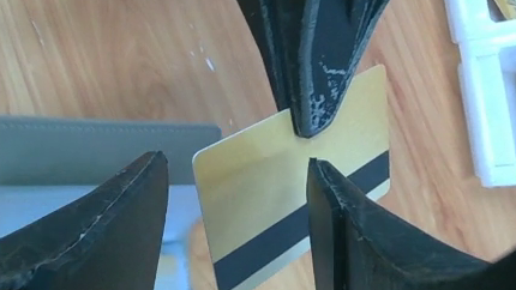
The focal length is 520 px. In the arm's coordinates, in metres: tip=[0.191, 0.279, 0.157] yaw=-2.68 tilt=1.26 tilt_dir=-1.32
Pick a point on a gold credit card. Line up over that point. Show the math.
Gold credit card: at (251, 168)
Spot straight below the gripper: (234, 168)
Offset right in the image ≈ 0.006 m
Offset up in the image ≈ 0.000 m
Image right, in the arm's axes = (cos(yaw), sin(yaw)) = (cos(-2.68), sin(-2.68)) = (-0.895, -0.445)
Image up, in the arm's axes = (-sin(yaw), cos(yaw)) = (0.445, -0.895)
Move = offset right × image right + offset up × image up = 0.006 × (-0.895, -0.445) + 0.000 × (0.445, -0.895) = (-0.005, -0.003) m
Goal = tip + move = (0.191, 0.279) + (-0.005, -0.003) = (0.186, 0.276) m
Distance to move = √((-0.005)² + (-0.003)²) = 0.006 m
Lined up to begin with (within 0.02 m)? 0.006 < 0.02, so yes
